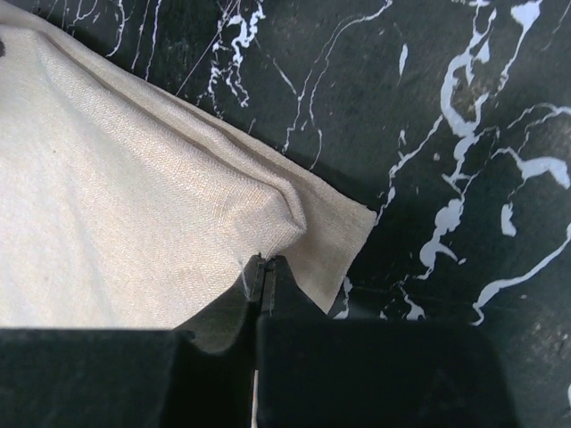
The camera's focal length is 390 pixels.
**Question:** Measure how far the point at (407,145) and the point at (542,251) are from each other. (in inches)
**Answer:** 2.4 inches.

**Question:** I want to know how far the point at (95,194) is from the camera. (in inches)
**Answer:** 9.5 inches.

**Question:** Depth difference? the point at (22,226) vs. the point at (407,145). (in inches)
**Answer:** 5.4 inches.

**Question:** Is the gap between the camera and the point at (542,251) smaller than 8.3 inches? True or false?
**Answer:** True.

